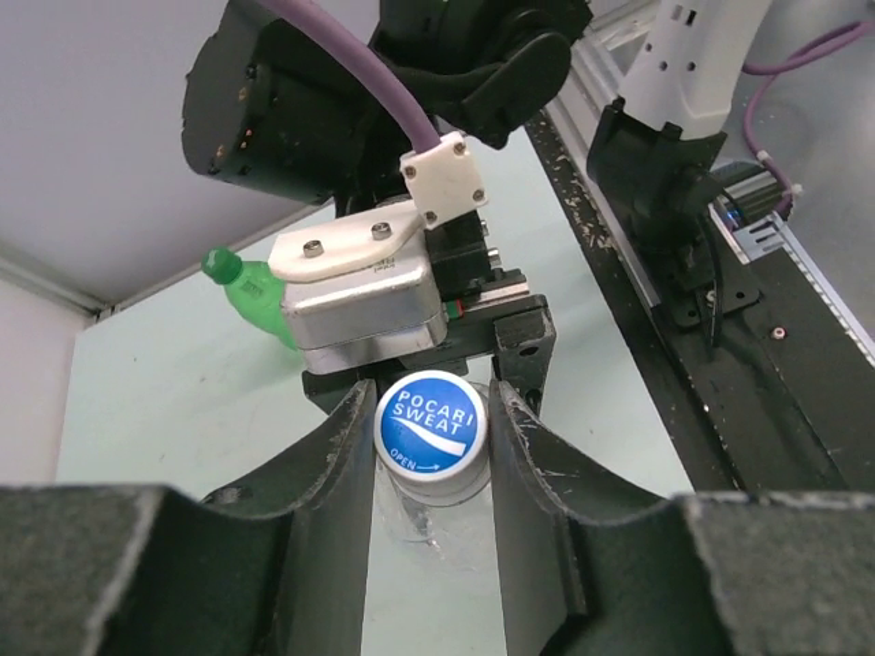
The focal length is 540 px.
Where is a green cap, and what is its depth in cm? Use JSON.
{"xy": [223, 265], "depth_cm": 47.4}
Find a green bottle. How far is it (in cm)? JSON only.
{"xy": [253, 290], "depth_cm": 50.7}
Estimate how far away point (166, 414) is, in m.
0.645
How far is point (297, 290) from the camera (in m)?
0.145
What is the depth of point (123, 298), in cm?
84.6
